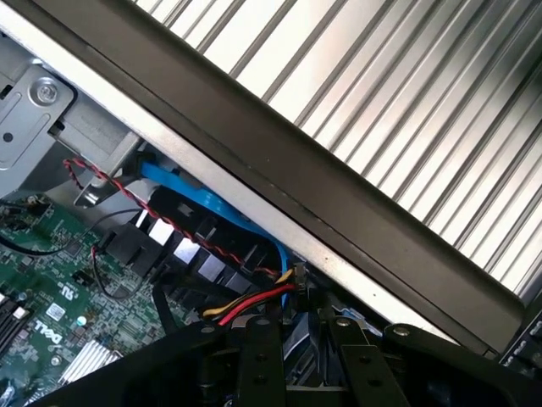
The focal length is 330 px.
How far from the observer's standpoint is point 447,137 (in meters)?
0.337

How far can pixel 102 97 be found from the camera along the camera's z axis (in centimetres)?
15.1

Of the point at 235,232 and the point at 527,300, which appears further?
the point at 527,300

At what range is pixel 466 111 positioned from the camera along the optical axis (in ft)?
1.103

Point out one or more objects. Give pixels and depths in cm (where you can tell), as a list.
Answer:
- slatted table (407, 93): 33.2 cm
- blue cable (211, 207)
- case wall (280, 170): 15.3 cm
- yellow-red power lead (246, 303)
- motherboard (76, 306): 29.5 cm

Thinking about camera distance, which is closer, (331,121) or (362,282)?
(362,282)

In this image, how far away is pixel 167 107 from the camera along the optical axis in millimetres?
152

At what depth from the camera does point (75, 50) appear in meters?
0.150

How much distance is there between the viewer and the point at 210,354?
0.097 m

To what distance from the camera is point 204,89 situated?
0.153 metres

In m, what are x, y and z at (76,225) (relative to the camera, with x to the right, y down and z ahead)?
(-0.174, 0.016, 0.297)

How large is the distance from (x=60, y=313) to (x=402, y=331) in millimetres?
303

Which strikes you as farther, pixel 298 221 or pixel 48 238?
pixel 48 238

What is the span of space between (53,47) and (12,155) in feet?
0.333

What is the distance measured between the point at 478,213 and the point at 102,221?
1.213ft

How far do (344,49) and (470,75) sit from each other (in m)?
0.132

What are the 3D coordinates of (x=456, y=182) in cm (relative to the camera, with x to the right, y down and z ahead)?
(19.0, -2.5, 34.0)

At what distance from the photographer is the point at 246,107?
0.155 metres
